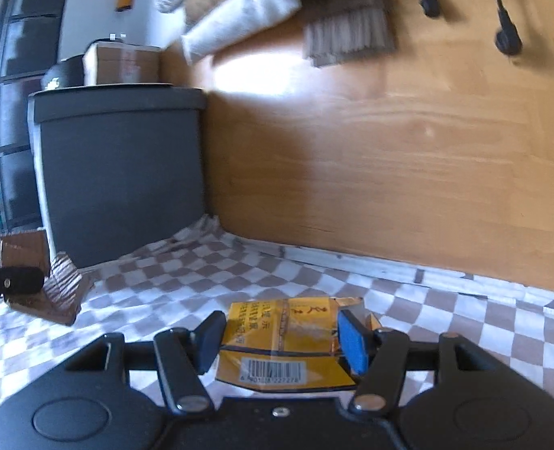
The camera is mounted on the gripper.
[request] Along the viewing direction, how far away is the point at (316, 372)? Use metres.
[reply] 0.107 m
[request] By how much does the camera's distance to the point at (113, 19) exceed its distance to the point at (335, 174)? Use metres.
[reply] 0.524 m
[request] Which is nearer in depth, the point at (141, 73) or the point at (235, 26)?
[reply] The point at (235, 26)
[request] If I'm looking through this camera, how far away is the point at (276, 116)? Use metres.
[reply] 0.494 m
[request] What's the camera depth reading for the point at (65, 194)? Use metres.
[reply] 0.438 m
